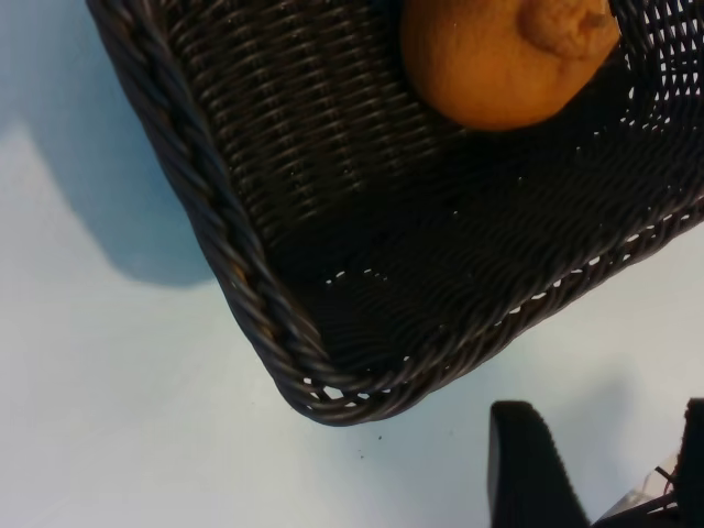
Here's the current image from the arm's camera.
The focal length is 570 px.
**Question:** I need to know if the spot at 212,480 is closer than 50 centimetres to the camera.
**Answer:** Yes

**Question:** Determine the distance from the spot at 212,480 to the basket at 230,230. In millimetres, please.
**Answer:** Roughly 126 millimetres.

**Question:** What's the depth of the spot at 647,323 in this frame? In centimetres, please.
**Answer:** Roughly 32.5 centimetres.

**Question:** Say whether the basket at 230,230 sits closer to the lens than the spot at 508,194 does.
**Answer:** Yes

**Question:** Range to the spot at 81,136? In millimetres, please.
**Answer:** About 171 millimetres from the camera.

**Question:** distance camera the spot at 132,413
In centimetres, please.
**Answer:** That's 19.3 centimetres.

